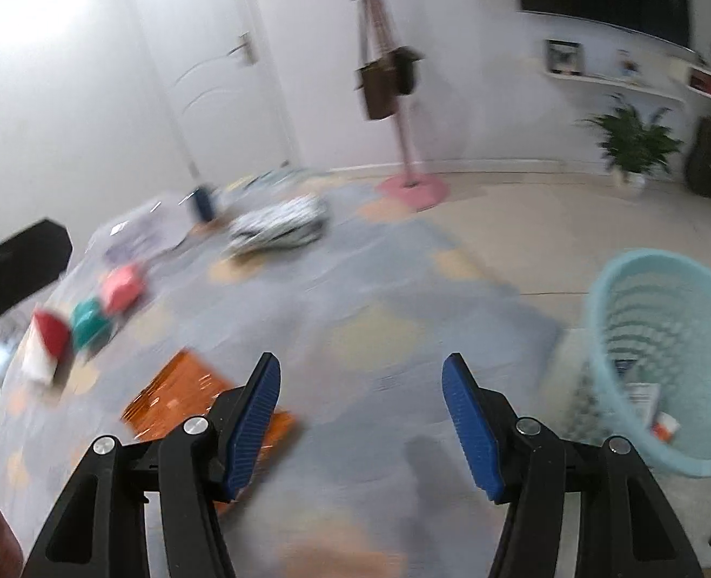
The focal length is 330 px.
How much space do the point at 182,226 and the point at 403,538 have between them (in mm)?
334

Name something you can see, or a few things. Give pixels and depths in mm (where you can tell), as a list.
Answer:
- potted plant (632, 146): 1014 mm
- orange wrapper (187, 397): 190 mm
- pale blue basket (684, 357)
- pink coat stand (411, 184): 1622 mm

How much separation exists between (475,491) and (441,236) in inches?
7.34

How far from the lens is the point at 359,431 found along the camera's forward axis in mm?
166

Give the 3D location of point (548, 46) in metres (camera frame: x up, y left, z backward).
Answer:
(1.142, -0.908, -1.060)

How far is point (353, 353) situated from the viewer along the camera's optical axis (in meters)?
0.201

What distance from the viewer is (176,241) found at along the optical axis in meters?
0.319

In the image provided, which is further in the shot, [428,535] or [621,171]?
[621,171]

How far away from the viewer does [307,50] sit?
4.466 feet

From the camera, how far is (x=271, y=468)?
159 mm

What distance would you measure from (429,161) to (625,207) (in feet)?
3.648

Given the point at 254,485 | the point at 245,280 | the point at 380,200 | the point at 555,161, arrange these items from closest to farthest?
the point at 254,485, the point at 245,280, the point at 380,200, the point at 555,161

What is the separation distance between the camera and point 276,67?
57.33 inches

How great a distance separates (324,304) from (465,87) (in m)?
1.609

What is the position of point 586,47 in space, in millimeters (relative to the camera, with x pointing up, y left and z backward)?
(1164, -1111, -986)

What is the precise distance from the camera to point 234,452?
0.069m

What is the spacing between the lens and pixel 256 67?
1.473 metres

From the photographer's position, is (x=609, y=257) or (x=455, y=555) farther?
(x=609, y=257)
